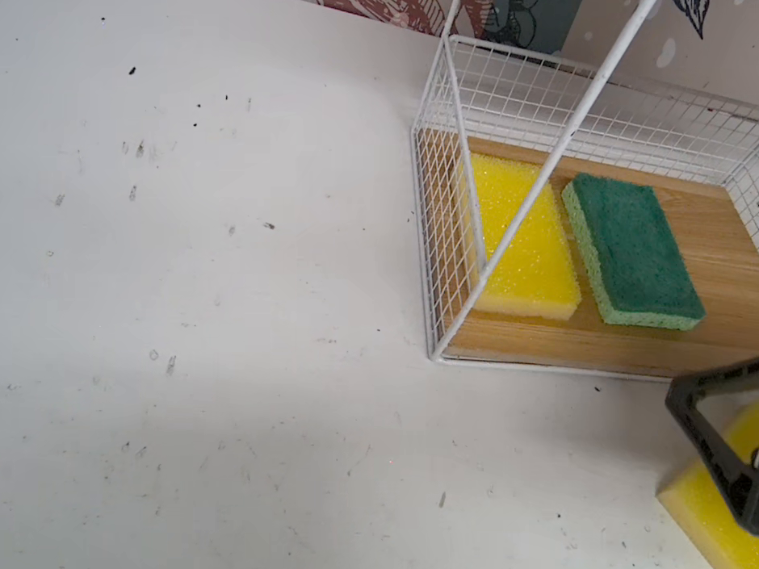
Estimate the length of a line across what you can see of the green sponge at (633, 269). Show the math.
Actual span ≈ 11.9 cm
Edge pixels: (595, 177), (659, 329)
Span in pixels = √((659 − 595)² + (329 − 177)²) = 165 px
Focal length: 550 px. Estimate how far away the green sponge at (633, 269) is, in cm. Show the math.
Distance = focal length × actual span ÷ span in pixels = 550 × 11.9 ÷ 165 = 39.7 cm
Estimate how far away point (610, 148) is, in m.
0.503
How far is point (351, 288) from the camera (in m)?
0.347
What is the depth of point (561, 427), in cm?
33.5
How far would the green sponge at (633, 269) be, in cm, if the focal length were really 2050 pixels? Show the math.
Distance = focal length × actual span ÷ span in pixels = 2050 × 11.9 ÷ 165 = 147.8 cm
